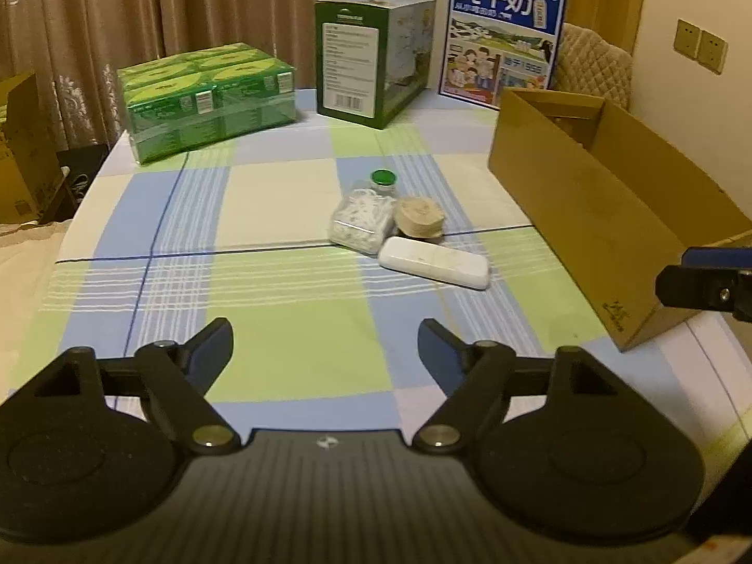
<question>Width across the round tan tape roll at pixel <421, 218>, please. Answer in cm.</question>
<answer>about 5.4 cm</answer>
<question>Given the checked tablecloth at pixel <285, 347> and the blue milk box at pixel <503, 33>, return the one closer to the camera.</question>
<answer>the checked tablecloth</answer>
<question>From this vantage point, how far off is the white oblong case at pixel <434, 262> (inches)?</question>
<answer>about 14.5 in</answer>
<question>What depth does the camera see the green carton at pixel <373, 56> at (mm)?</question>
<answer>about 547 mm</answer>
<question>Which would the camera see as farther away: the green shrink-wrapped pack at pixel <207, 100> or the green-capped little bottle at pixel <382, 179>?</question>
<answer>the green shrink-wrapped pack</answer>
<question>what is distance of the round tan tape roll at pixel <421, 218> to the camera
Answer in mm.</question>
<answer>about 389 mm</answer>
